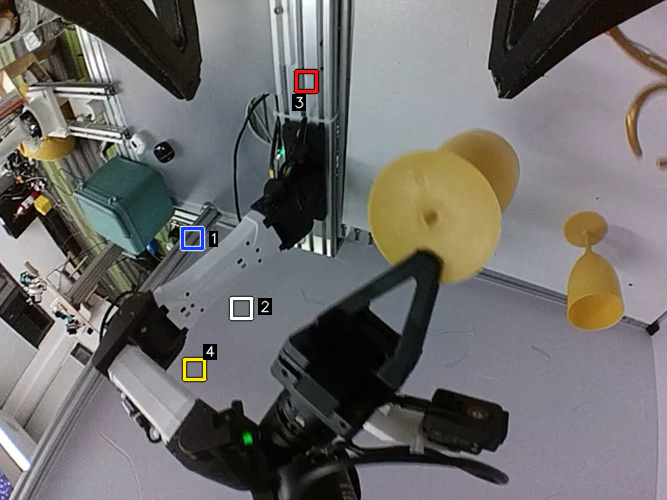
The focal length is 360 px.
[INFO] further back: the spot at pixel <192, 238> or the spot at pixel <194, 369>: The spot at pixel <192, 238>
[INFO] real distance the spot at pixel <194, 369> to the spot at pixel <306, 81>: 20.0 in
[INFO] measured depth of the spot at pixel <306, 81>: 18.7 in
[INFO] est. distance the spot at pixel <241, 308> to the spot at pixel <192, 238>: 8.5 in
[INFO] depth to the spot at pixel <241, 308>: 25.4 in
